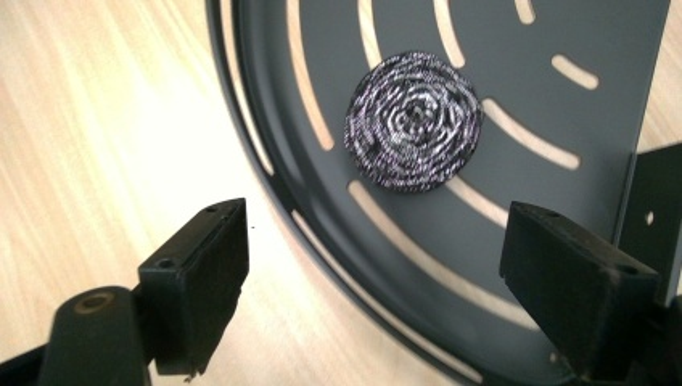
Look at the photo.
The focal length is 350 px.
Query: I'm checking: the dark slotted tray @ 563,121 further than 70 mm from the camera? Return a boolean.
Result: True
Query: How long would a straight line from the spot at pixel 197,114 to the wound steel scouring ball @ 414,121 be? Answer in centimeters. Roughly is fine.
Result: Somewhere around 13 cm.
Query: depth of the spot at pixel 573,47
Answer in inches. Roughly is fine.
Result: 7 in from the camera.
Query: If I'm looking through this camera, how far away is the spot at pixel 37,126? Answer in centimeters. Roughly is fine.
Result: The camera is 21 cm from the spot at pixel 37,126.
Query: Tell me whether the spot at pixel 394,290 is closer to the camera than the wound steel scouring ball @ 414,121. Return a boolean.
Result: False
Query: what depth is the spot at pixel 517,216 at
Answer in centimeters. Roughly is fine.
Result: The camera is 9 cm from the spot at pixel 517,216.
